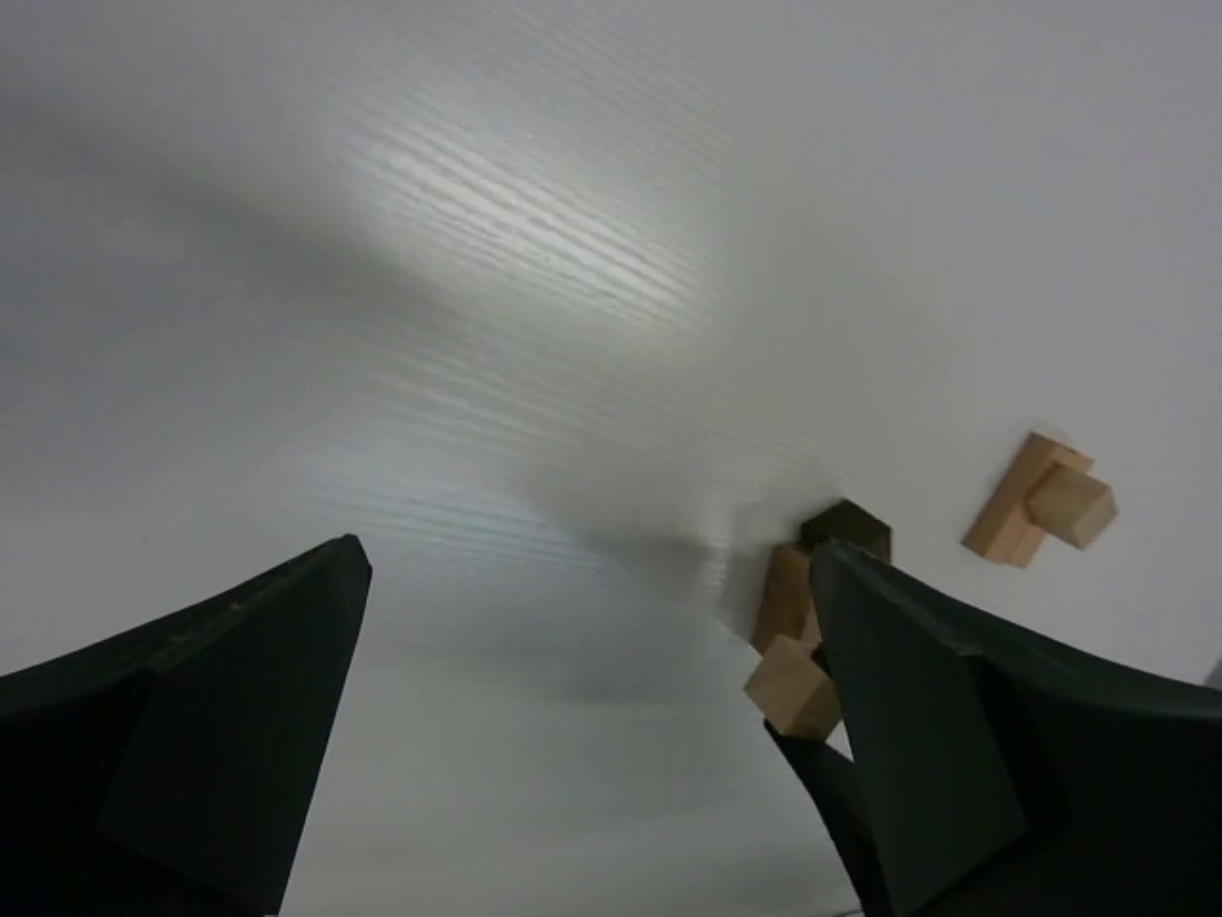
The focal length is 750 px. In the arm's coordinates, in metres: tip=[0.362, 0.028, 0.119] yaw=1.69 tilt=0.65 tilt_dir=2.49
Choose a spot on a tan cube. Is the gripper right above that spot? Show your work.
Tan cube: pixel (791, 688)
Going straight down, the gripper lands at: (432, 391)
Offset right in the image ≈ 0.120 m
Offset up in the image ≈ -0.133 m
Image right, in the arm's axes = (cos(yaw), sin(yaw)) = (cos(1.69), sin(1.69)) = (-0.119, 0.993)
Image up, in the arm's axes = (-sin(yaw), cos(yaw)) = (-0.993, -0.119)
Move = offset right · image right + offset up · image up = 0.120 · (-0.119, 0.993) + (-0.133) · (-0.993, -0.119) = (0.118, 0.135) m
New position = tip + move = (0.362, 0.028) + (0.118, 0.135) = (0.480, 0.163) m
Length of the move = √(0.118² + 0.135²) = 0.179 m
Lined up (within 0.02 m)? 0.179 ≥ 0.02, so no
